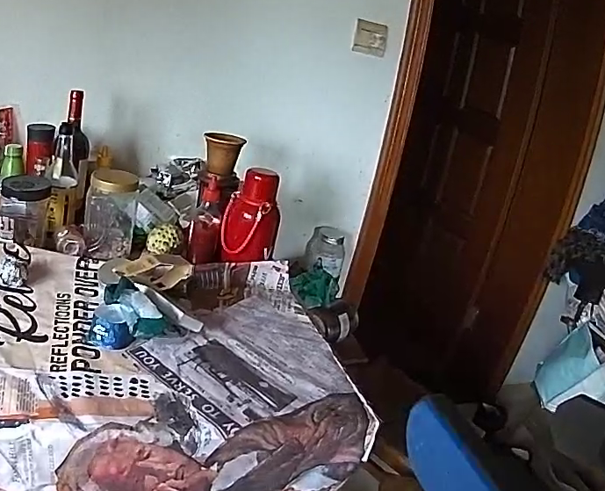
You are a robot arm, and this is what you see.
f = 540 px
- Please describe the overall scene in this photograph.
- The photograph shows a cluttered table covered with printed newspaper, with bottles, jars and a red flask grouped near a pale wall. A dark brown panelled door stands to the right, beside a heap of fabric. Part of a blue object is visible in the lower right.
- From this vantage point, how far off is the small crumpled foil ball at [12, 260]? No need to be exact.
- 0.8 meters
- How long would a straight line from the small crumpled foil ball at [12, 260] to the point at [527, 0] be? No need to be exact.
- 1.9 meters
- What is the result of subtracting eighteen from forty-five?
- Twenty-seven
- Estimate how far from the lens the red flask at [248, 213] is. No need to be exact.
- 1.0 meters
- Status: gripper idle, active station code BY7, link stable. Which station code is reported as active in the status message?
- The active station code is BY7.
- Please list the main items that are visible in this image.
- Visible items include newspaper, bottles, jars, a red flask, a brown pot, a wall switch, a door and some fabric.
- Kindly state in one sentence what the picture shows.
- The picture shows an indoor room with a newspaper-covered table holding assorted containers, next to a dark wooden door.
